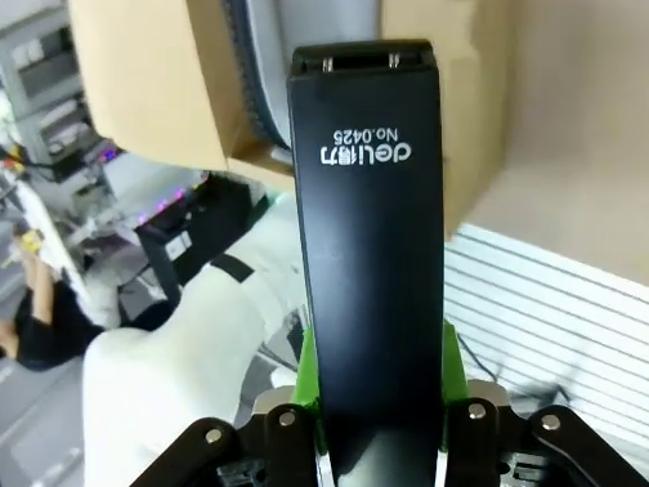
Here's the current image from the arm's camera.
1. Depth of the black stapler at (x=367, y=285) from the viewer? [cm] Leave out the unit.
9.5
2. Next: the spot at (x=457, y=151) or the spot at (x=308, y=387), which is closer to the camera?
spot at (x=308, y=387)
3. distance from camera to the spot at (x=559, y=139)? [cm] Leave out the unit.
26.3
